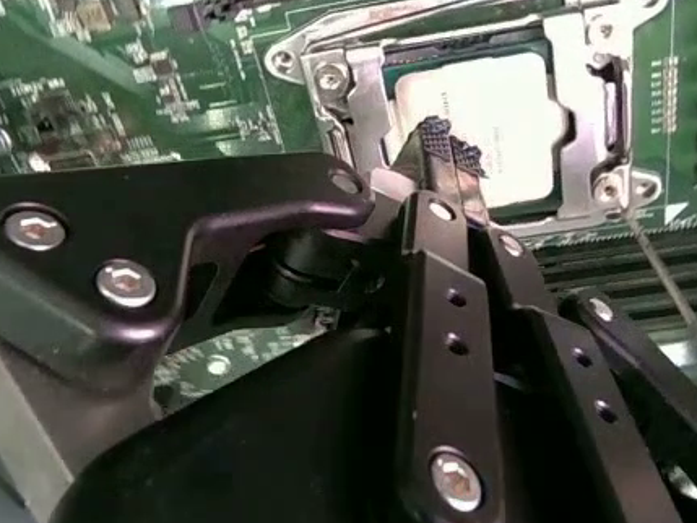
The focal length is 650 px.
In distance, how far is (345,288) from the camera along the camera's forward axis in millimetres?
113

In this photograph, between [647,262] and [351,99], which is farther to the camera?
[647,262]

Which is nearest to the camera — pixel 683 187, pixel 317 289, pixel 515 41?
pixel 317 289

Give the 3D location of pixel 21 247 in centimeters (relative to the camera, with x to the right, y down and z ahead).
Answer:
(-3.5, -0.2, 7.0)

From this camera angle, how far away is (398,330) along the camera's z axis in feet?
0.279

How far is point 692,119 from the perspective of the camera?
0.552 ft

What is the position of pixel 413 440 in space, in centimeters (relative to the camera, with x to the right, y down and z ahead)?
(0.7, 1.8, 6.5)

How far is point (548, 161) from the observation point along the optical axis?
0.561ft

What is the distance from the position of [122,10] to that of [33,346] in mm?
119

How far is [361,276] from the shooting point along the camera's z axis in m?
0.113

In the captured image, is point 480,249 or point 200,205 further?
point 480,249

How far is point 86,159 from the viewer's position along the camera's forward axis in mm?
189

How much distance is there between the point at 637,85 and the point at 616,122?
1.2cm

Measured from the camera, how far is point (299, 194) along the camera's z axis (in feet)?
0.337

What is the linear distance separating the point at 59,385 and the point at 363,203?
0.056m

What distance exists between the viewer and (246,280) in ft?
0.356

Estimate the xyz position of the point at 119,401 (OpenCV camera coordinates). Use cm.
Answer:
(-2.5, 1.5, 7.3)

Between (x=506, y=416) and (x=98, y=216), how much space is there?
2.27 inches

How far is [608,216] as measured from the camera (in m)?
0.185

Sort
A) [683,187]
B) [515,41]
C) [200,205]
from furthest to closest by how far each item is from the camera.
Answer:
[683,187] > [515,41] > [200,205]

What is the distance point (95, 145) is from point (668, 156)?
0.163m

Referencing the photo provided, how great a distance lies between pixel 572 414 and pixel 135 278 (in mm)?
55

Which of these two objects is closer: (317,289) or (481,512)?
(481,512)
